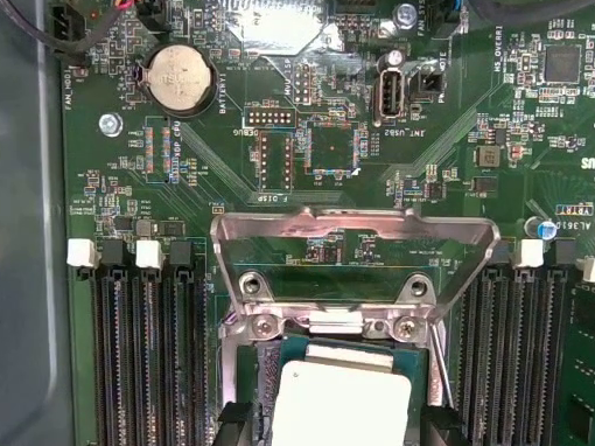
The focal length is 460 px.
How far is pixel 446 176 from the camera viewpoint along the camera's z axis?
0.503ft

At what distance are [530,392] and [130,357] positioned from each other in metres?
0.139

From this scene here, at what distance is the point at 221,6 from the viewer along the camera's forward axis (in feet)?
0.496

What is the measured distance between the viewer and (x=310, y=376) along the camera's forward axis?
0.149 meters

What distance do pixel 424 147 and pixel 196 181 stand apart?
3.01 inches

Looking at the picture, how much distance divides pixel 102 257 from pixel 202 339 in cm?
4.3

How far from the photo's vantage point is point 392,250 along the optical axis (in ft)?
0.510

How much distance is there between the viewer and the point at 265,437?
154mm

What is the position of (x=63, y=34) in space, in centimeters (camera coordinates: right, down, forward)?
(-7.2, -5.8, 14.6)

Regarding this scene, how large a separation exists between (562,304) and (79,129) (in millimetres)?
171

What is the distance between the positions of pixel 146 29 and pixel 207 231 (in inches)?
2.69

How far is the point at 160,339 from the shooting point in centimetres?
15.7

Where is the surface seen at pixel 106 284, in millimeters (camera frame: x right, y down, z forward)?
(-64, 20, 154)

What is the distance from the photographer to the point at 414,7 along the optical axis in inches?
5.83

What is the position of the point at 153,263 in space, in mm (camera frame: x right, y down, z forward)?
(-43, 12, 140)

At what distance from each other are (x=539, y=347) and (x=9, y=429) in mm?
167

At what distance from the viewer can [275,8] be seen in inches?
5.94

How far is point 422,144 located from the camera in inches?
6.02
